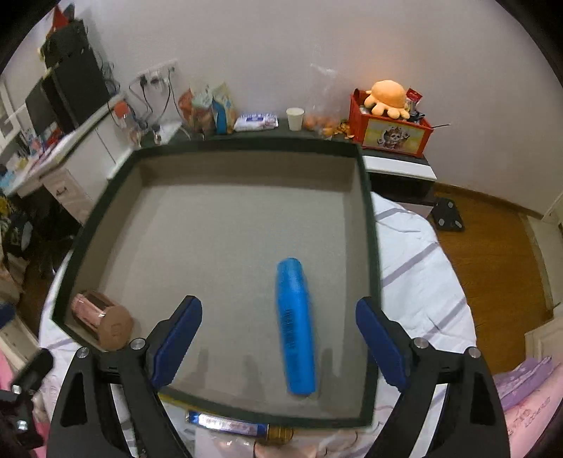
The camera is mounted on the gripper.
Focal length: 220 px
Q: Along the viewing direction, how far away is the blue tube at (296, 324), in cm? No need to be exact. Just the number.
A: 14
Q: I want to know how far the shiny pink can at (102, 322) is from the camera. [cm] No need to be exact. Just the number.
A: 13
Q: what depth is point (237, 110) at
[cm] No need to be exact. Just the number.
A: 89
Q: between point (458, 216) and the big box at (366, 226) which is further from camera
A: point (458, 216)
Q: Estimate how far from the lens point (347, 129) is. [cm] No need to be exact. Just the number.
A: 83
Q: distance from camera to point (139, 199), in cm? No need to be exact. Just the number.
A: 25
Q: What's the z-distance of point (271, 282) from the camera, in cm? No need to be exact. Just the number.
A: 18
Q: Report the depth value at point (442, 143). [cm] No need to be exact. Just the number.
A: 86
